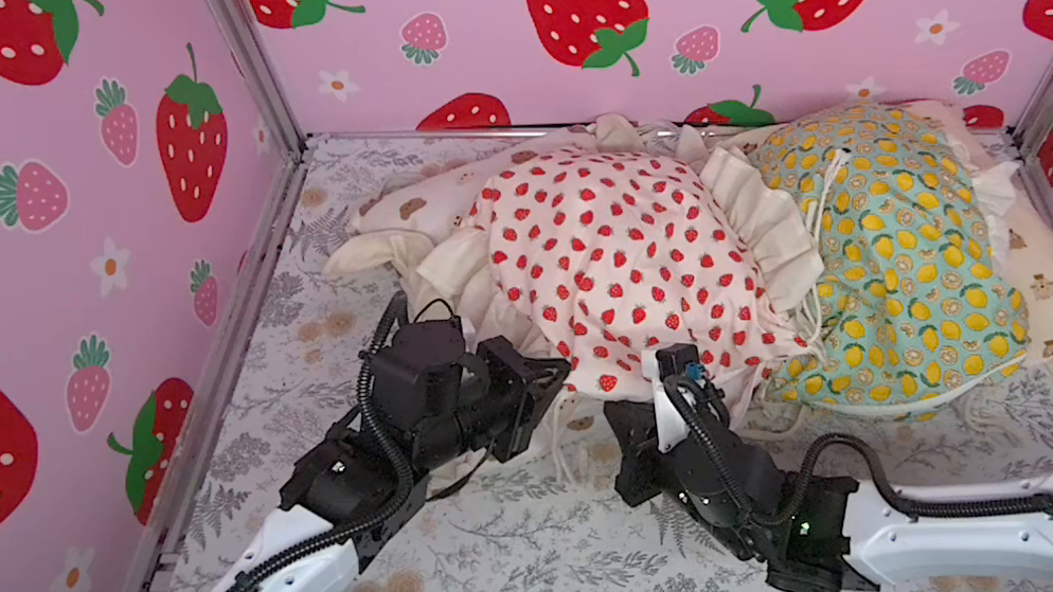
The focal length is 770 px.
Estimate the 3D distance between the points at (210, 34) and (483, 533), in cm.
75.9
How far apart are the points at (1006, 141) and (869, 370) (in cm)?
60.9
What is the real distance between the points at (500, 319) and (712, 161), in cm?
36.2
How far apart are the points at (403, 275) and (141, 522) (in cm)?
40.3
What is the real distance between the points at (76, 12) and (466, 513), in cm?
66.7
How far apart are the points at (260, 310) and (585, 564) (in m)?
0.555
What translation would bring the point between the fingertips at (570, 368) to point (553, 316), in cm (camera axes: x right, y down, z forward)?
-1.9, -4.9, 2.5
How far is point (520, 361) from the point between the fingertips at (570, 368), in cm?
6.0
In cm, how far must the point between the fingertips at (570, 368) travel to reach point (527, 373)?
10.5
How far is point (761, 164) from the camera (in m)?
1.039
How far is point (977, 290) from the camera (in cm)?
82.0
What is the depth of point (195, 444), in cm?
96.9
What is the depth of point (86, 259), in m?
0.810
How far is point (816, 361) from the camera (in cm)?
87.3
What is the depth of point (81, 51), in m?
0.786
